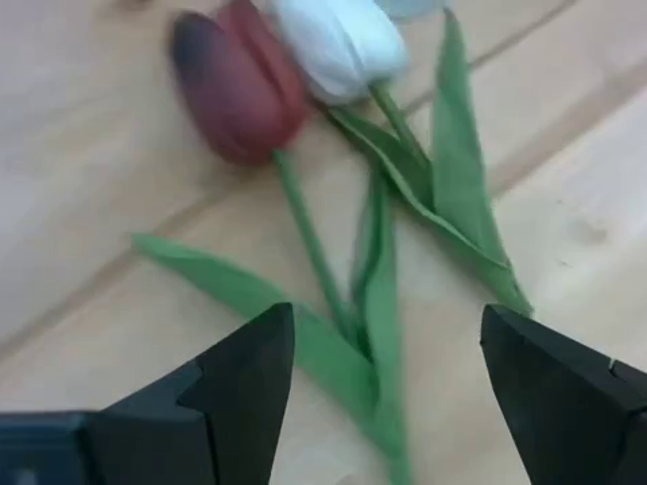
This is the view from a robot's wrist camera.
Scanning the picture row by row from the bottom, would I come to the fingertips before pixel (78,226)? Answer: Yes
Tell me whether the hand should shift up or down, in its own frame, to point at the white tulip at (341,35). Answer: Up
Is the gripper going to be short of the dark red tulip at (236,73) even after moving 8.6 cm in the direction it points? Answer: No
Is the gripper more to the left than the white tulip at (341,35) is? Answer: No
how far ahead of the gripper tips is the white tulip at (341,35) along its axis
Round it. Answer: Around 5 cm
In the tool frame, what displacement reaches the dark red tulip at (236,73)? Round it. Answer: 4 cm left; 6 cm up; 4 cm forward
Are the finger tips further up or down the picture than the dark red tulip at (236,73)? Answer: Down
